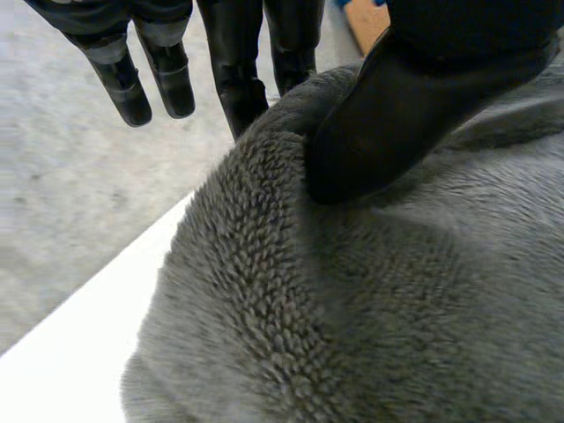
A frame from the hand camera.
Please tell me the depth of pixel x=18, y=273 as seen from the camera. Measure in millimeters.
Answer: 480 millimeters
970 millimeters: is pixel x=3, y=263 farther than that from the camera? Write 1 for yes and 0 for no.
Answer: 0
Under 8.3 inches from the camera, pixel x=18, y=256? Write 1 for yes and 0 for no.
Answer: 0
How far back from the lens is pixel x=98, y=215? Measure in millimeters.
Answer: 562 millimeters
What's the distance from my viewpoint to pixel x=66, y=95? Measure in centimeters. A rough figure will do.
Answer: 55 centimeters
